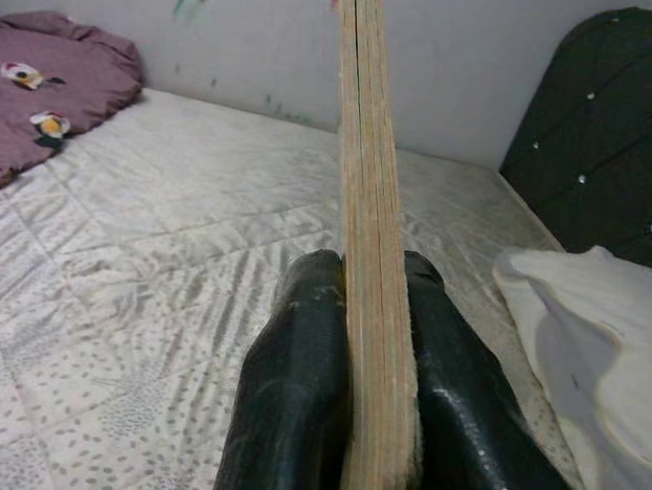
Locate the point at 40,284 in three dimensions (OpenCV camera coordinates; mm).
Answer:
(-399, 55, 594)

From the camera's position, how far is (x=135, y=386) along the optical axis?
1.629 feet

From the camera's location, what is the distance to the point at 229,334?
1.953 ft

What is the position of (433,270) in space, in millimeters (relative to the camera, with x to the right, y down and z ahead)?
(23, 5, 89)

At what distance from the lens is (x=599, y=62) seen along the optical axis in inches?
42.72

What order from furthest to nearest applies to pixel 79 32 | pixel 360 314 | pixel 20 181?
pixel 79 32
pixel 20 181
pixel 360 314

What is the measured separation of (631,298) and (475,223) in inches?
19.21

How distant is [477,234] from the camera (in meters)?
1.04

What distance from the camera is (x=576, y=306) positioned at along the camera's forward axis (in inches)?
24.98

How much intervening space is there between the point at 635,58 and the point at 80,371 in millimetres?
1247

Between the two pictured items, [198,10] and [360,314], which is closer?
[360,314]

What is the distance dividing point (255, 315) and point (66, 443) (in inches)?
10.85

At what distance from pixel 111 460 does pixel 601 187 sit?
109.2 centimetres

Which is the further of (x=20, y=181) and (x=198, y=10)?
(x=198, y=10)

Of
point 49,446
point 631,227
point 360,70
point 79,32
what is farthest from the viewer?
point 79,32

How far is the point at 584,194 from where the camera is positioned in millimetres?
1044

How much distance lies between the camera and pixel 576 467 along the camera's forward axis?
21.41 inches

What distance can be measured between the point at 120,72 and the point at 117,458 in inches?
44.25

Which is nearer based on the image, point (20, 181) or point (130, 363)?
point (130, 363)

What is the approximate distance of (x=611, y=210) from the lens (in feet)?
3.12

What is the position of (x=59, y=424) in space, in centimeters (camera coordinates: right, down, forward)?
(-27.8, 18.7, 44.4)

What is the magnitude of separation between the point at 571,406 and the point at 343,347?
62.7 cm

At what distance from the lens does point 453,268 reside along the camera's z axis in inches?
34.66
